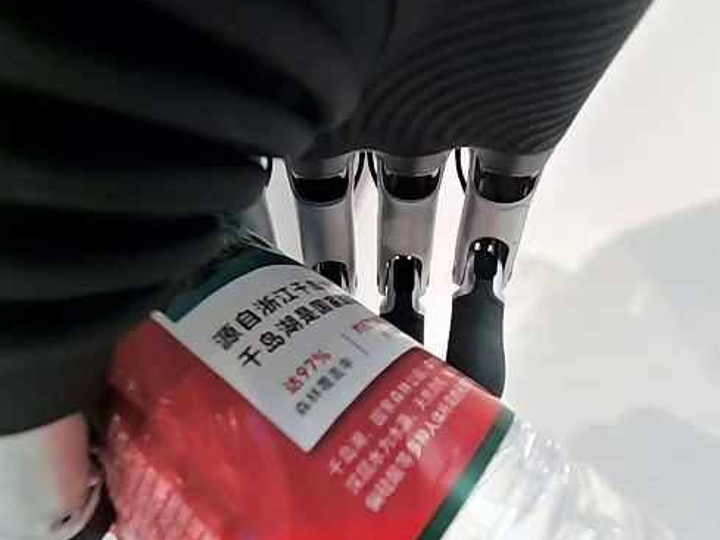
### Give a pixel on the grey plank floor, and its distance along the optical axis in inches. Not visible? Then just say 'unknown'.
unknown

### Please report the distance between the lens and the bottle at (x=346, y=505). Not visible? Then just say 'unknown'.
Roughly 2.6 in

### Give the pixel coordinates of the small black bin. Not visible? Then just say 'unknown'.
unknown

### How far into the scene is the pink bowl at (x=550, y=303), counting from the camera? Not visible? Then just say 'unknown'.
unknown

